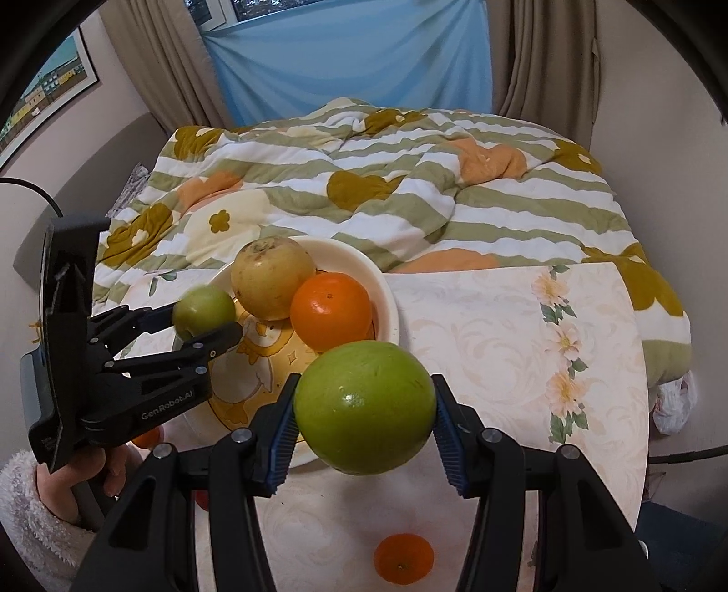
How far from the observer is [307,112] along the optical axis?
3.745ft

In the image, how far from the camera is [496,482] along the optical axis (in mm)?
54

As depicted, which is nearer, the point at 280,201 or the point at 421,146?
the point at 280,201

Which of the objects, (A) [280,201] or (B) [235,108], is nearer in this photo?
(A) [280,201]

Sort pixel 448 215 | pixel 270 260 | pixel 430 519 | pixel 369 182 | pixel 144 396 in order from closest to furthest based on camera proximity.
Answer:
pixel 144 396 < pixel 430 519 < pixel 270 260 < pixel 448 215 < pixel 369 182

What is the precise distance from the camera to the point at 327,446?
8.4 cm

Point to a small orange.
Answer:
(403,558)

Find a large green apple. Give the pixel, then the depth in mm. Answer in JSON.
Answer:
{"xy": [364, 405], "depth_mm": 83}

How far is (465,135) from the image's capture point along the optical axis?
2.144 ft

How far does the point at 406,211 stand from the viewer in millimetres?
468

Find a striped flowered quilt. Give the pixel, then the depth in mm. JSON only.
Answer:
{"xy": [409, 191], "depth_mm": 502}

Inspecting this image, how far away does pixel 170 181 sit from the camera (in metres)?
0.796

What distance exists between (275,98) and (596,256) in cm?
150.0

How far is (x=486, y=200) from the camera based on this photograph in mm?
562

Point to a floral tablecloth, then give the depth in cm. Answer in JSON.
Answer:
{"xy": [523, 342], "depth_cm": 19.7}

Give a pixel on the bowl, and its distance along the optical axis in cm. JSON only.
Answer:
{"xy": [387, 291], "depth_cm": 20.2}

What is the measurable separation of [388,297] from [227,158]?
79.7 cm

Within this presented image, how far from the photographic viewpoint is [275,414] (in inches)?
3.38

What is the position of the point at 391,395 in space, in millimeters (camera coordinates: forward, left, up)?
(85, -8, -26)

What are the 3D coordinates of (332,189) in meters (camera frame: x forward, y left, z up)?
(0.586, 0.072, 0.273)

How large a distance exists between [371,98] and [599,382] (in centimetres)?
139.3

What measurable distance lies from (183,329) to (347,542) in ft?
0.664
